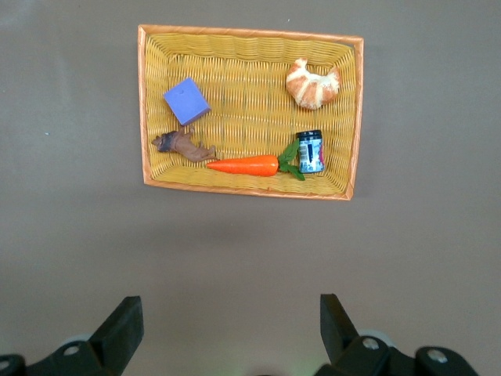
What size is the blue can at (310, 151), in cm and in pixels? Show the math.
True size ~ 7.7 cm
Edge pixels: (309, 131), (312, 172)
Size in pixels = sqrt((312 - 309)**2 + (172 - 131)**2) = 41 px
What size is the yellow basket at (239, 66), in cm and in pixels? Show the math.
True size ~ 39.4 cm
Edge pixels: (140, 107), (360, 118)
Size in pixels = sqrt((360 - 140)**2 + (118 - 107)**2) = 220 px
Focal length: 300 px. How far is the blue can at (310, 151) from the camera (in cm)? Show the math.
Distance = focal length * true size / size in pixels = 300 * 7.7 / 41 = 56.3 cm
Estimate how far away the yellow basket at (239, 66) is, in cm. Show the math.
Distance = focal length * true size / size in pixels = 300 * 39.4 / 220 = 53.7 cm
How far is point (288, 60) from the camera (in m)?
0.575
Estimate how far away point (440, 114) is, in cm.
58.8
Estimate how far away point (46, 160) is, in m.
0.640
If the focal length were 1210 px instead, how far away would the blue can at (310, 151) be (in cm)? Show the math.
Distance = focal length * true size / size in pixels = 1210 * 7.7 / 41 = 227.2 cm
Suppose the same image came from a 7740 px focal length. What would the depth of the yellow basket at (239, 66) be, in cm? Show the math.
Distance = focal length * true size / size in pixels = 7740 * 39.4 / 220 = 1386.2 cm
